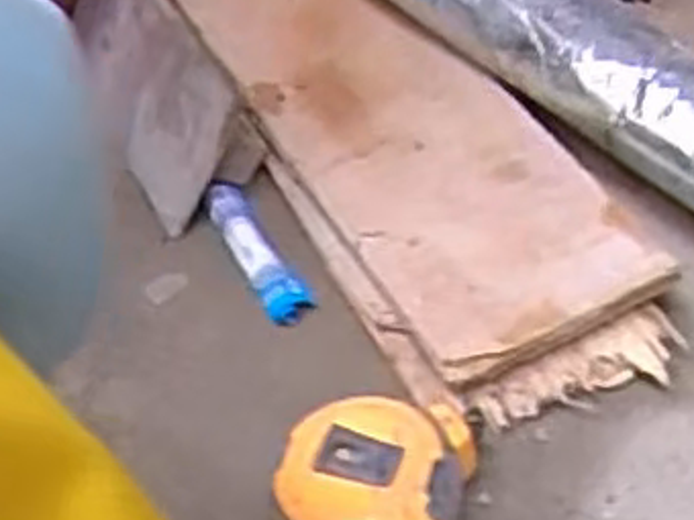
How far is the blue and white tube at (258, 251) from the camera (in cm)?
66.2
